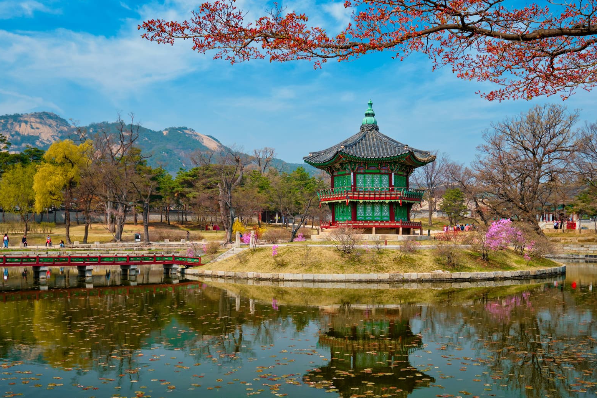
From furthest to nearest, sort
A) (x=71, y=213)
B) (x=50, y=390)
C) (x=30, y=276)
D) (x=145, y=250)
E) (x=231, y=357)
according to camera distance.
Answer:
1. (x=71, y=213)
2. (x=145, y=250)
3. (x=30, y=276)
4. (x=231, y=357)
5. (x=50, y=390)

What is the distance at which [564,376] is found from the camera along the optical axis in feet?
31.4

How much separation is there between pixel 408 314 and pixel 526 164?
36.4m

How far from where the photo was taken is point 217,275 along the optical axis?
29882 millimetres

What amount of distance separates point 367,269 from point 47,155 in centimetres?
4534

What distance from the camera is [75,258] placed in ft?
99.0

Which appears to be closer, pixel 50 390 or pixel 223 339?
pixel 50 390

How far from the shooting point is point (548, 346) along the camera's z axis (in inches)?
473

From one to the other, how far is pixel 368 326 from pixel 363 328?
39 centimetres

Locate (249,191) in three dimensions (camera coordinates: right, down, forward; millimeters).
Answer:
(-6569, -978, 63914)

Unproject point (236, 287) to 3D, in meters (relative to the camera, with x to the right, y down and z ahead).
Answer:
(-3.33, 4.75, 25.42)

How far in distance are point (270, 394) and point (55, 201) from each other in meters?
55.3

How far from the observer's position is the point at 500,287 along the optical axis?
84.0 feet

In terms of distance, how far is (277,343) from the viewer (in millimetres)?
12794

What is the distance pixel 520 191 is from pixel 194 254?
32300mm

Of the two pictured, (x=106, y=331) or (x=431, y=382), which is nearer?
(x=431, y=382)

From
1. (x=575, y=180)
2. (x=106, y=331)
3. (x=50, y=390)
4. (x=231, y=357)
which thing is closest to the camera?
(x=50, y=390)

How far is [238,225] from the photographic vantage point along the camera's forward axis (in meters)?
41.7

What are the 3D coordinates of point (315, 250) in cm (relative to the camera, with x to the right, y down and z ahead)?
(109, 331, 3073)

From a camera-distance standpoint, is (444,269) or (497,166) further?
(497,166)

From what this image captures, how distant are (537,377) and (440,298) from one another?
39.5 ft

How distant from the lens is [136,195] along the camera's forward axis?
5951 centimetres

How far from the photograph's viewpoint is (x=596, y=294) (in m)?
22.3
